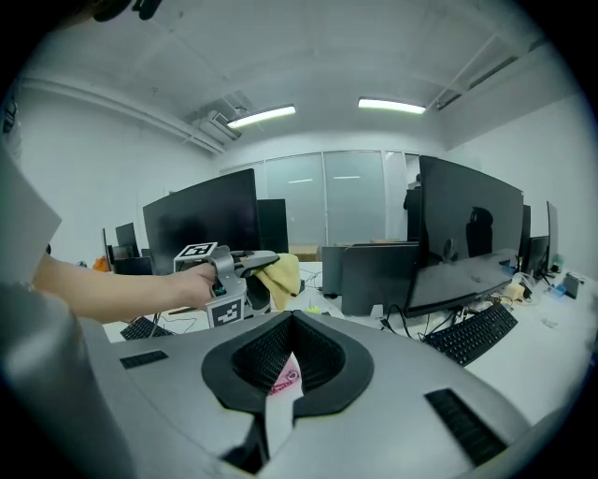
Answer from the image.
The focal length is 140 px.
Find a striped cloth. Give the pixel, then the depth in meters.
no striped cloth in this image
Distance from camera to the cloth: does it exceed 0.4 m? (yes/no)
no
